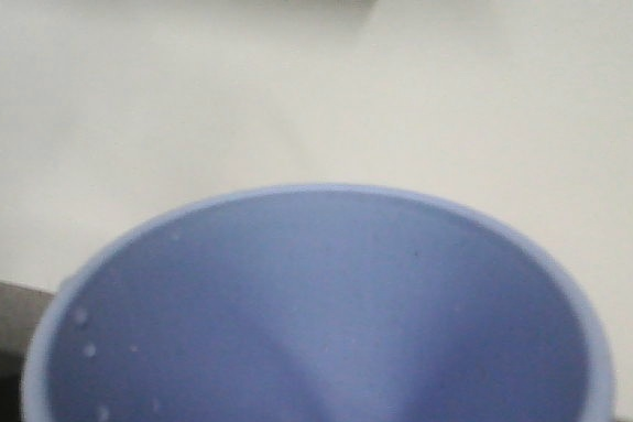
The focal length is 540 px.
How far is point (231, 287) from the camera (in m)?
0.126
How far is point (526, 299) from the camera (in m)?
0.104
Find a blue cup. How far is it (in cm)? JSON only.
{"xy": [317, 365], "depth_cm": 13.4}
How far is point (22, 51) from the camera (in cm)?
42.1
